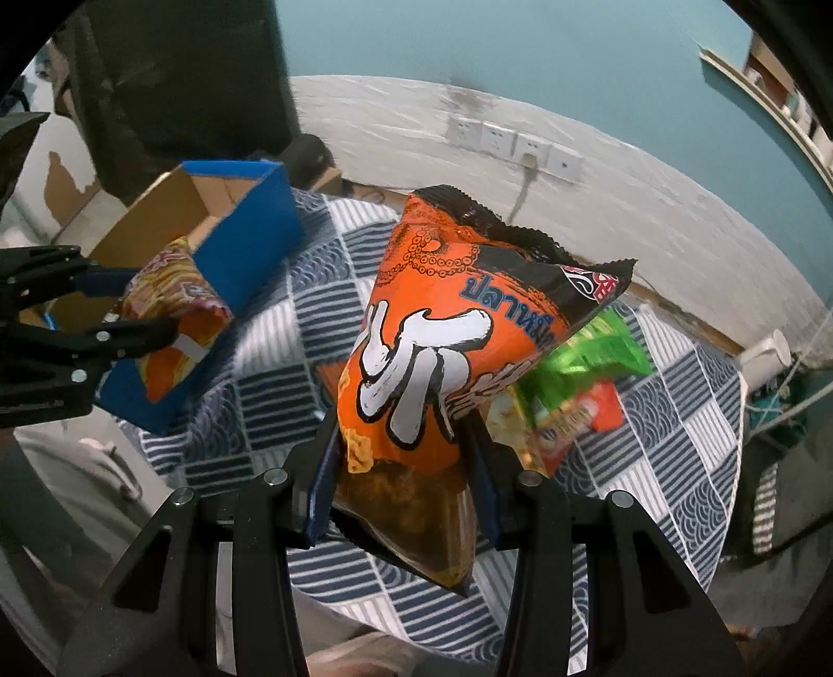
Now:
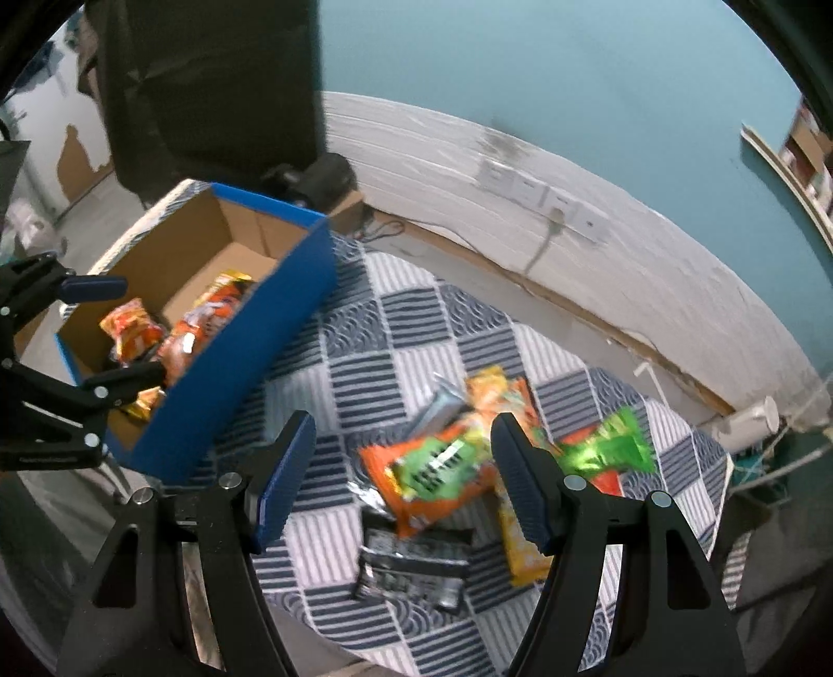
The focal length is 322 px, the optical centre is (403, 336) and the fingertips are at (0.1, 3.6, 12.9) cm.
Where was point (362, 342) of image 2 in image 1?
[325, 275]
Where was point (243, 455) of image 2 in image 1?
[214, 397]
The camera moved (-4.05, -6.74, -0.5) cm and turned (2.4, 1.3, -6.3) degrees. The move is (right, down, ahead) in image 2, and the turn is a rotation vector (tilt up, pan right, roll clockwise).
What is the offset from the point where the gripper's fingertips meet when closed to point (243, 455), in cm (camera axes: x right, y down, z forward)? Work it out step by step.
In image 1: (214, 397)
Lens distortion: too large to triangulate
Depth ≈ 27.1 cm
Right of the camera ≈ -15.6 cm
Down from the camera ≈ 11.6 cm
From the fingertips = (right, down, depth) - fingertips = (-15.6, 11.6, 27.1) - (0.1, 3.6, 12.9) = (-15.7, 8.0, 14.2) cm
Would the fingertips close on that exact spot? no
